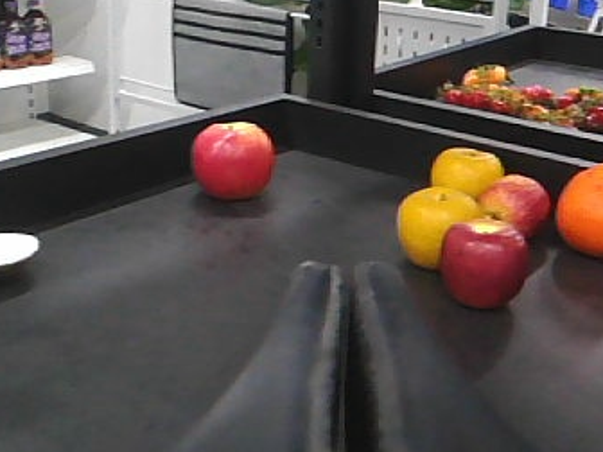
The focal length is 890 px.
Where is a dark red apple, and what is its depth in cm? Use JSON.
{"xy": [483, 266], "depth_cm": 76.3}
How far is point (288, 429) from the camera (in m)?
0.077
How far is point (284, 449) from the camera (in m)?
0.074
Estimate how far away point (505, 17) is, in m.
1.886
